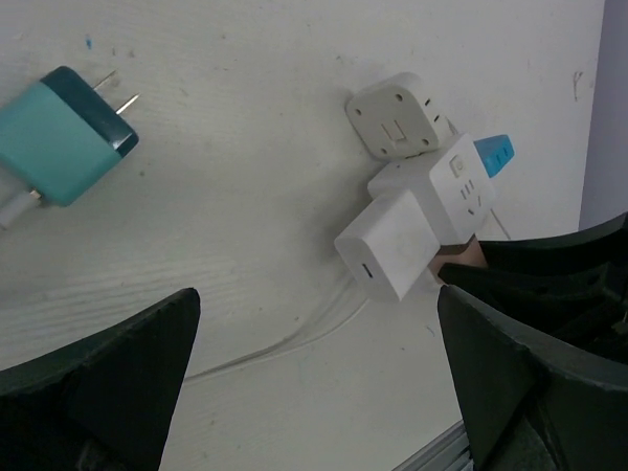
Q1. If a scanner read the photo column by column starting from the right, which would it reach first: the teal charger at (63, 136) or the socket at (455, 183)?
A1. The socket.

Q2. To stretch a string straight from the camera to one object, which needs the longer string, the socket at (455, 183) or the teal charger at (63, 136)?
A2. The socket.

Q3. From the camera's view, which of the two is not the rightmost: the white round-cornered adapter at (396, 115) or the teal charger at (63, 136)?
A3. The teal charger.

